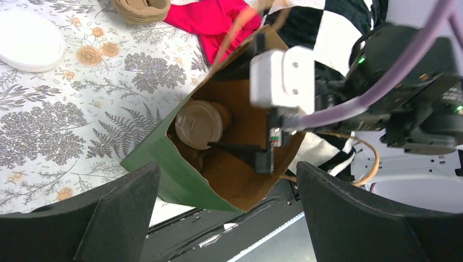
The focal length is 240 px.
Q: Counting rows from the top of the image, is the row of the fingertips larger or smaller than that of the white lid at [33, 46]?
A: larger
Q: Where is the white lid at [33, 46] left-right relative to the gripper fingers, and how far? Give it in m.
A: 0.314 m to the left
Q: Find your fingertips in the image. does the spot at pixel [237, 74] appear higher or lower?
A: higher
